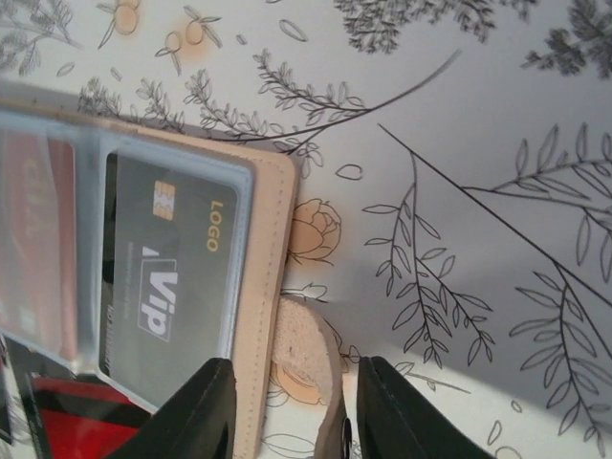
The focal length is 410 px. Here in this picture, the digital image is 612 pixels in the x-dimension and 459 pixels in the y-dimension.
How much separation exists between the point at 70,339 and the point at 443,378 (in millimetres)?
136

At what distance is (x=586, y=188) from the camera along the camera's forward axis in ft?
0.27

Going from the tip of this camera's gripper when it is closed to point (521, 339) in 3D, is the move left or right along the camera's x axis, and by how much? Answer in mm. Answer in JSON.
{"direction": "right", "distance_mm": 49}

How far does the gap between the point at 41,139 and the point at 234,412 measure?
4.59 inches

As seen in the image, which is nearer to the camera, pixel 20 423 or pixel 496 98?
pixel 496 98

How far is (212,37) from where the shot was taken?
0.12 meters

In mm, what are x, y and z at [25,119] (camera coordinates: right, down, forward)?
(-100, -39, 143)

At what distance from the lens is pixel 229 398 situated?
0.08 meters

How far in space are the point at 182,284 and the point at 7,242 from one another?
87 millimetres

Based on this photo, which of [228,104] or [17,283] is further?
[17,283]

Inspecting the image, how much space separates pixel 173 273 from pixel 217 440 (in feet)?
0.21

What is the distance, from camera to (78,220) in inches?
5.57

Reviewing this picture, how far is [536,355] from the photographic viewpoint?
0.300 feet

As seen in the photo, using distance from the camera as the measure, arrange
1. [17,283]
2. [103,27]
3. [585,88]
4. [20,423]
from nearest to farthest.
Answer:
[585,88] < [103,27] < [17,283] < [20,423]

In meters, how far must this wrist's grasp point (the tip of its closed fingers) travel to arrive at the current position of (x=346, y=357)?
0.02

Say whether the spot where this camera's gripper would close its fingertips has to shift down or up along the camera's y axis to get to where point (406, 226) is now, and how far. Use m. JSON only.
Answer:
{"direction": "up", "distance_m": 0.036}

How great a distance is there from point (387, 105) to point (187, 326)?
3.52 inches

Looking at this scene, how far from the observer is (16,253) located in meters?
0.16

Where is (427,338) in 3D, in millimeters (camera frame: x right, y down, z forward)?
(30, 27, 102)

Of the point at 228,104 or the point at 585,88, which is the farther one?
the point at 228,104

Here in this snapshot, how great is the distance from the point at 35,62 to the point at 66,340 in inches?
4.29

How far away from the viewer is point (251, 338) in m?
0.12

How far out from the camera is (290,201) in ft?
0.36

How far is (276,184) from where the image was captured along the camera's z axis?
0.11 meters

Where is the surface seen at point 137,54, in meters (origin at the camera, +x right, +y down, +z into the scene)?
(-0.055, -0.056, 0.131)

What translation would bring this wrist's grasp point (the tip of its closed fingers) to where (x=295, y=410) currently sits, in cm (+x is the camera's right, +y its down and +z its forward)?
(-0.2, 2.1, 3.1)

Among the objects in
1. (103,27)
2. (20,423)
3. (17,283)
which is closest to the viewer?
(103,27)
